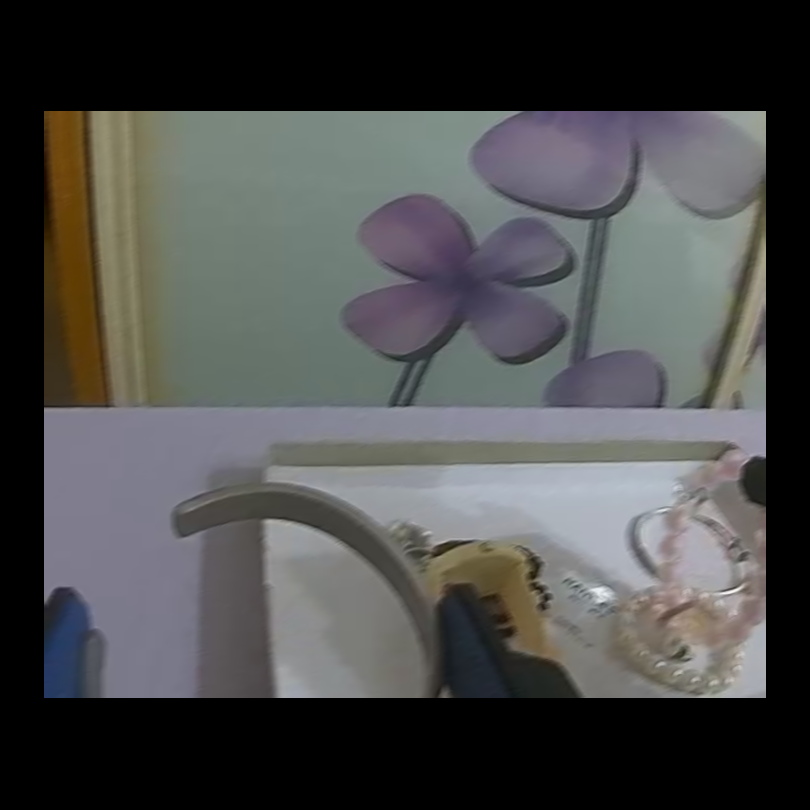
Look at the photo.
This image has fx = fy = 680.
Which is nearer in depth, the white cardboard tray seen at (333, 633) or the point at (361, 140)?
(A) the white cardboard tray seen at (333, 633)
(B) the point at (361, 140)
(A) the white cardboard tray seen at (333, 633)
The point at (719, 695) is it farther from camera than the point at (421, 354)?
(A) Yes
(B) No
(B) No
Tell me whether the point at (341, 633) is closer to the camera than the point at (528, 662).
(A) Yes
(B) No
(B) No
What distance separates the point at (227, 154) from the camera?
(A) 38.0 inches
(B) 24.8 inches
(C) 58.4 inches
(B) 24.8 inches
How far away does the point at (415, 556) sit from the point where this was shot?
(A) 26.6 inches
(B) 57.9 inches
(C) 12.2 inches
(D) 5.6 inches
(C) 12.2 inches
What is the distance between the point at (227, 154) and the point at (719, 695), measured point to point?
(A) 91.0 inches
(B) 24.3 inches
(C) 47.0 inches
(B) 24.3 inches
